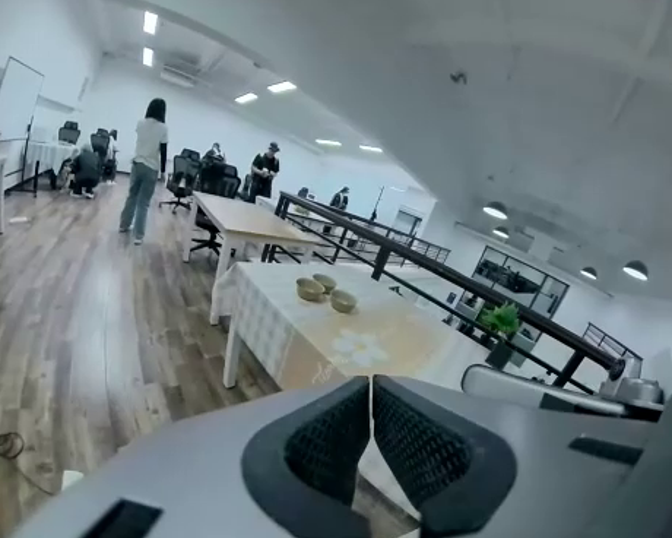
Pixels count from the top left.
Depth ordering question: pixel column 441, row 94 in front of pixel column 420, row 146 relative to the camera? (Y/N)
Y
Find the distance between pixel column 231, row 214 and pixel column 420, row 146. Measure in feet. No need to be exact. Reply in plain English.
The Euclidean distance from pixel column 231, row 214 to pixel column 420, row 146 measures 11 feet.
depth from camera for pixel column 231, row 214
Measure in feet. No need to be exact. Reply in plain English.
The depth at pixel column 231, row 214 is 6 feet.
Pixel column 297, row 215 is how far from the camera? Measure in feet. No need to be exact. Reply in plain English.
From the lens, pixel column 297, row 215 is about 9 feet away.
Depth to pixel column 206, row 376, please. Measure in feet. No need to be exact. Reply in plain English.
The distance between the lens and pixel column 206, row 376 is 4 feet.
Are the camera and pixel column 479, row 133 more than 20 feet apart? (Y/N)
N
